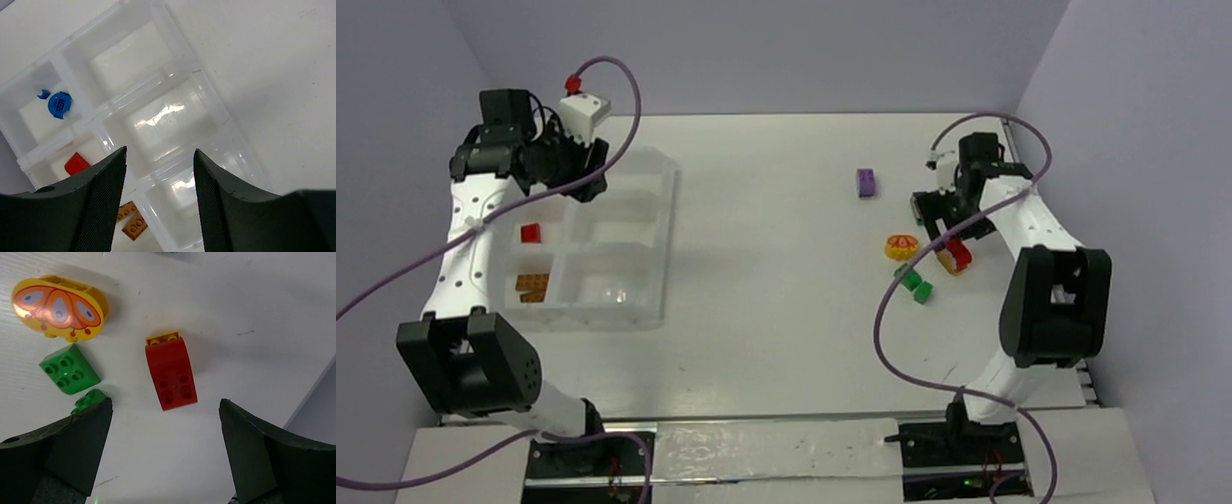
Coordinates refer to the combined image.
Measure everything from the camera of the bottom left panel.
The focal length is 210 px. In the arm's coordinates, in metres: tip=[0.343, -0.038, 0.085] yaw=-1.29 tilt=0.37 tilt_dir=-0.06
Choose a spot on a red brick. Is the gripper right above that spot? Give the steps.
Red brick: at (172, 377)
Where the gripper would land: (162, 388)
Error right in the picture ≈ 0.007 m
Error up in the picture ≈ 0.009 m
Picture right, in the arm's axes = (cos(yaw), sin(yaw)) = (cos(-1.29), sin(-1.29)) = (0.277, -0.961)
Picture up, in the arm's axes = (-sin(yaw), cos(yaw)) = (0.961, 0.277)
Move = error right · picture right + error up · picture up = 0.007 · (0.277, -0.961) + 0.009 · (0.961, 0.277) = (0.011, -0.004) m
New position = tip + move = (0.343, -0.038) + (0.011, -0.004) = (0.354, -0.042) m
Distance to move = √(0.011² + (-0.004)²) = 0.012 m
Lined up (within 0.02 m)? 0.012 < 0.02, so yes
